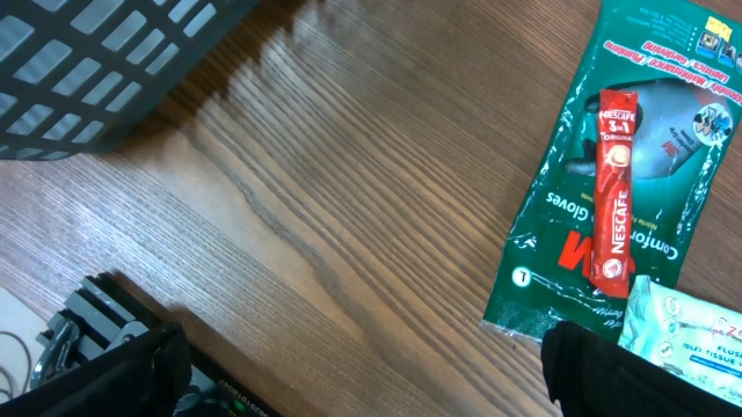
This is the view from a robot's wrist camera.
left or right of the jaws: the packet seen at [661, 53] Hmm, right.
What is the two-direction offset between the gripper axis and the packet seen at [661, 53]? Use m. Go 0.222 metres right and 0.054 metres up.
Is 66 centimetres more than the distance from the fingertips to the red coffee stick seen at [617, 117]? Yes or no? Yes.
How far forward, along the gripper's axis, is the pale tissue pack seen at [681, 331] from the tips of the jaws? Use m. 0.130 metres or so.
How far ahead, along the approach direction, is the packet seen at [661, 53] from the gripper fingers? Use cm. Close to 24.0 centimetres.
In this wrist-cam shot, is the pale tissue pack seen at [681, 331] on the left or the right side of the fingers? right
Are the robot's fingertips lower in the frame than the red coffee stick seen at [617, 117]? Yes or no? Yes.
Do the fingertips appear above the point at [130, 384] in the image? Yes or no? Yes.
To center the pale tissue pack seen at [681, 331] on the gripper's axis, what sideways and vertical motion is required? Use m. It's 0.221 metres right and 0.123 metres down.
